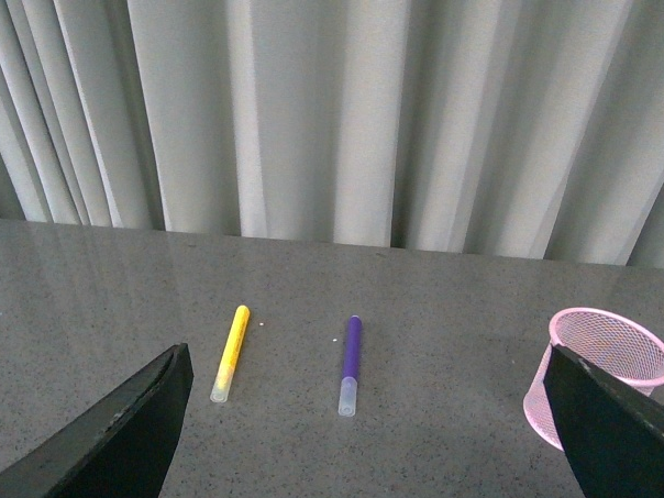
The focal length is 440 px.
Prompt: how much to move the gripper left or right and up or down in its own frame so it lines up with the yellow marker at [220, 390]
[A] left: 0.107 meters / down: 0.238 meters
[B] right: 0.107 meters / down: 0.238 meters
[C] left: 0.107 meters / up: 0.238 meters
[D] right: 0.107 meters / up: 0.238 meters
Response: [A]

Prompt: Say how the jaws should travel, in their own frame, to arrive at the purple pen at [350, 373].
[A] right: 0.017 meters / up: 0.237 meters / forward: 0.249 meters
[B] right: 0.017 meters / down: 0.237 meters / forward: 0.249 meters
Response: [B]

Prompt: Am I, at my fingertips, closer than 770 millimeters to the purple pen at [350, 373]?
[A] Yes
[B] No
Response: [A]

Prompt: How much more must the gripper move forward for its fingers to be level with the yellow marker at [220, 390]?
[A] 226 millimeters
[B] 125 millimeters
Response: [A]

